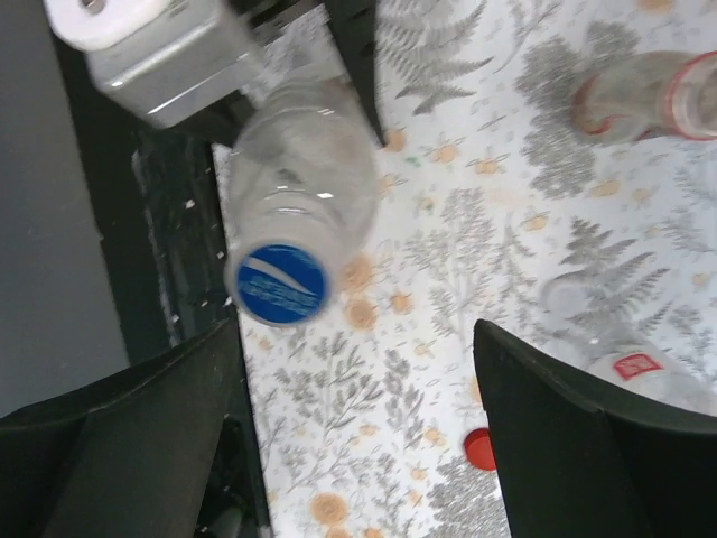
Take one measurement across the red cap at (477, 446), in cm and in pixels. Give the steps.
Actual span: about 3.7 cm
Opposite edges: (474, 430), (483, 469)
Span in the image = sqrt((483 - 474)^2 + (469 - 430)^2) = 40 px
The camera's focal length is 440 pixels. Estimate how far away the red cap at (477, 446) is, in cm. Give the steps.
Distance from the camera = focal length * actual span / span in the image = 440 * 3.7 / 40 = 40.7 cm
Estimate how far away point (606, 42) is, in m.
0.324
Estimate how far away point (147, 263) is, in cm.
41.2
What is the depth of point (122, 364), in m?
0.444
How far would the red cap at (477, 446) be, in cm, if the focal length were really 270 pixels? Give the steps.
Distance from the camera = focal length * actual span / span in the image = 270 * 3.7 / 40 = 25.0 cm
